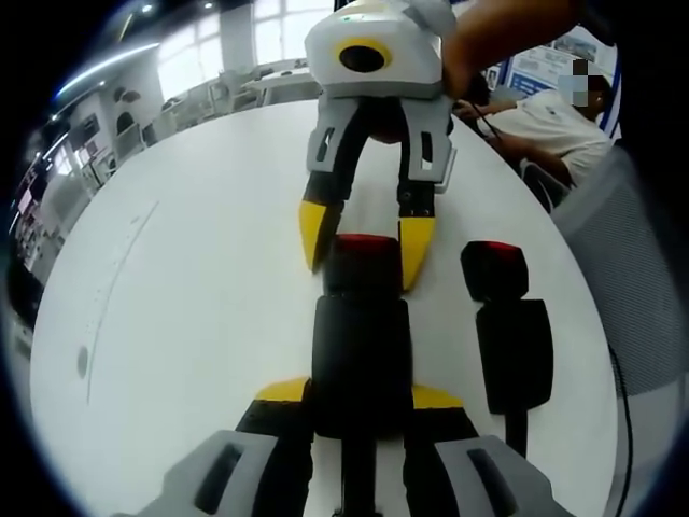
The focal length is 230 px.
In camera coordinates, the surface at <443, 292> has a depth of 16.3 cm.
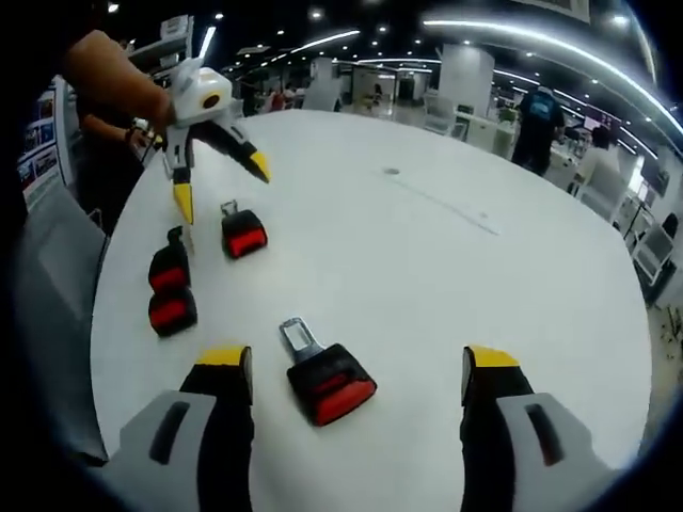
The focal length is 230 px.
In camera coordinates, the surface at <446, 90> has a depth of 305.5 cm.
